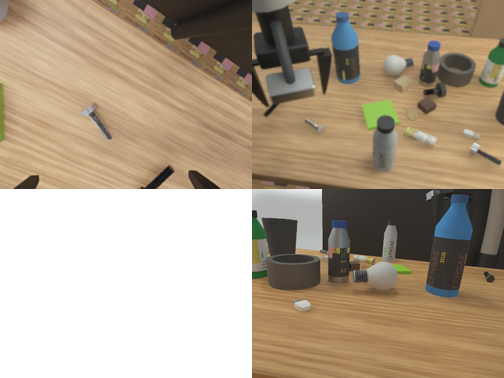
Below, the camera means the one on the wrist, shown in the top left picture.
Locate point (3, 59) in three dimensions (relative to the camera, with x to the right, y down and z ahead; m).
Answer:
(-0.143, -0.041, 0.184)

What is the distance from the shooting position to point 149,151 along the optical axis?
239 millimetres

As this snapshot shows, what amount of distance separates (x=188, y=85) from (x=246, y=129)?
117mm

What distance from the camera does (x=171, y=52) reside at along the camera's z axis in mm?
205

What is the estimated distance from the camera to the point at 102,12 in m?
0.184

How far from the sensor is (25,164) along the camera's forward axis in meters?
0.222

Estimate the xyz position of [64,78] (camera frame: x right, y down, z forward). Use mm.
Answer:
(-75, -20, 198)

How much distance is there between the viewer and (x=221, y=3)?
1.961 ft

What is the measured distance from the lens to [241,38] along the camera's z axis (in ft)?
2.509

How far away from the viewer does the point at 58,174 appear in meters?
0.232

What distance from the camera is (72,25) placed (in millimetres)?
184

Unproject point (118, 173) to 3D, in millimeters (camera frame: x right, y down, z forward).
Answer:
(-12, 115, 243)

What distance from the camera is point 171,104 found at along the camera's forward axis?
0.224 metres
